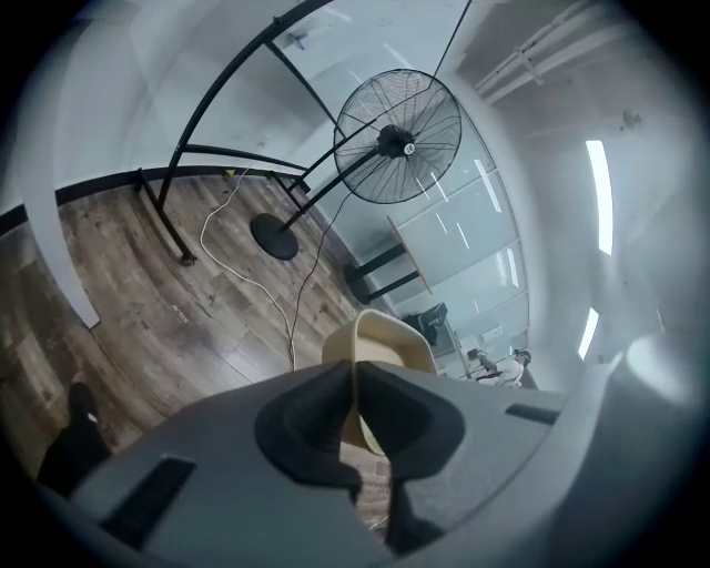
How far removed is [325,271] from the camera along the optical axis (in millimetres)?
1588

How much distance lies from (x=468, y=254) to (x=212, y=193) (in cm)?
298.8

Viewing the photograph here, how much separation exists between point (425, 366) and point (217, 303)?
0.826 meters

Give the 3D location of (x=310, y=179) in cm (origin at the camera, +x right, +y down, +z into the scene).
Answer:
(-61.2, -140.2, 202.6)

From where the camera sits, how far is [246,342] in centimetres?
65.8

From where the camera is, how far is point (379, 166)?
84.9 cm

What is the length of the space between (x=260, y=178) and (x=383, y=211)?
1517 mm

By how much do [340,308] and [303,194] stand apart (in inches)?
63.81

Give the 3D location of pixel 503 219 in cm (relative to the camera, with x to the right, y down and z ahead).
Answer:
(214.4, -91.2, 186.8)

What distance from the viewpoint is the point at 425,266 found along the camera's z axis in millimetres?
2413

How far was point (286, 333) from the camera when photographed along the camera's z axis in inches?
34.41

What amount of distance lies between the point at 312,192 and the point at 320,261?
119.8 cm

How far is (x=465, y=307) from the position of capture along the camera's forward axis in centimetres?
267.1

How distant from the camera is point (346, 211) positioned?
2188 mm

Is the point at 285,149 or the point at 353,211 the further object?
the point at 353,211

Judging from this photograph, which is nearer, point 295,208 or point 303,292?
point 303,292

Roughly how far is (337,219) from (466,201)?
1790 mm

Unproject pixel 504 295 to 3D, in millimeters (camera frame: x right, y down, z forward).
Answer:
(2712, 251, 2443)

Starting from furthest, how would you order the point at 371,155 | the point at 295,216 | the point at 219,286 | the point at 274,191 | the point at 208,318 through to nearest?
the point at 274,191 > the point at 295,216 > the point at 371,155 > the point at 219,286 > the point at 208,318

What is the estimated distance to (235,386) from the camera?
51.7cm

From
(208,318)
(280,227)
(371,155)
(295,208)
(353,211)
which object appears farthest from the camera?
(353,211)

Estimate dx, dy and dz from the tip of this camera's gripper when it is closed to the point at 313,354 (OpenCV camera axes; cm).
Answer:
(-26.1, 39.0, 84.4)

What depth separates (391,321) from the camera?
6.49 inches

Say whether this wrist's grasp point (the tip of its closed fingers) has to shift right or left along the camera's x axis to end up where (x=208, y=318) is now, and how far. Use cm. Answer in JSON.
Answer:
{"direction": "left", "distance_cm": 62.1}

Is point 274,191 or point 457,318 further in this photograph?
point 457,318

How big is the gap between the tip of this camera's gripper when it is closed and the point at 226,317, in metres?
0.789

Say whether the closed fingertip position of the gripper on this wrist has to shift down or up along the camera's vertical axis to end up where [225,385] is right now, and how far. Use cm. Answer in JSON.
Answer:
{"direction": "down", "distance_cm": 34.8}
